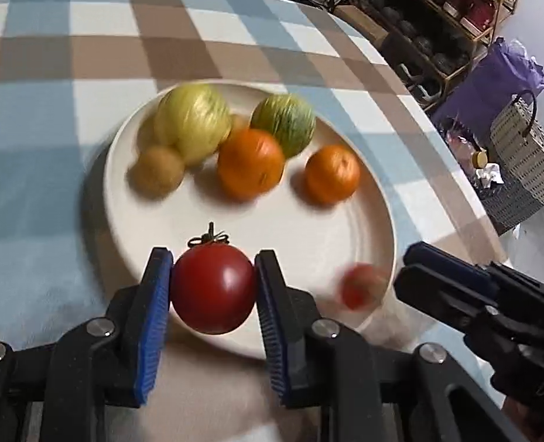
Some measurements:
Which is closest to the camera between the point at <329, 212> and the point at <324, 364>? The point at <324, 364> is in front.
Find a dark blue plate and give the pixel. I can't spot any dark blue plate.
What distance is the point at <356, 160> from the camera at (centimetres)? Around 27.7 centimeters.
Distance between the point at <102, 234> and the round red tomato at <214, 288> please
(in centimetres) 10.8 centimeters
